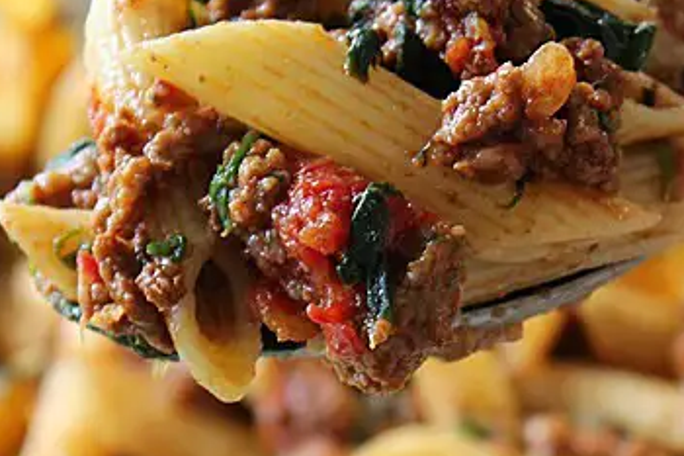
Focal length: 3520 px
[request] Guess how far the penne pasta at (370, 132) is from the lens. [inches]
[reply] Maybe 15.0in.
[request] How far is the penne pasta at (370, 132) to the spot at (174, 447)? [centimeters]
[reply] My estimate is 8.8cm.
